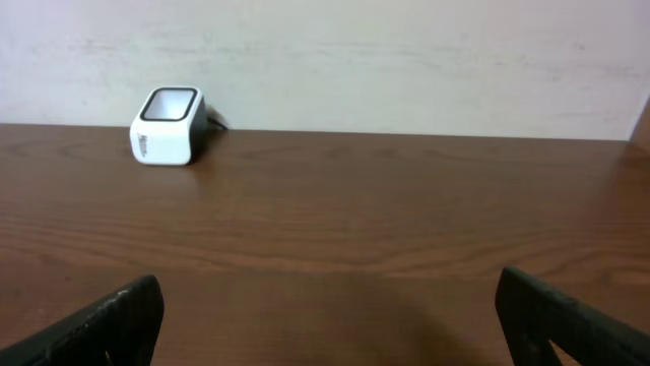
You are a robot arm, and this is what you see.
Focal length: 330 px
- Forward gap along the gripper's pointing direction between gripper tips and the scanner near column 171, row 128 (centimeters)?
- 38.1 cm
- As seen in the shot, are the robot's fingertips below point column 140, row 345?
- no
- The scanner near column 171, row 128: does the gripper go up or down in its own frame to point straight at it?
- down
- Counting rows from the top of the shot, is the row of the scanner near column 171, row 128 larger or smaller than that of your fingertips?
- smaller
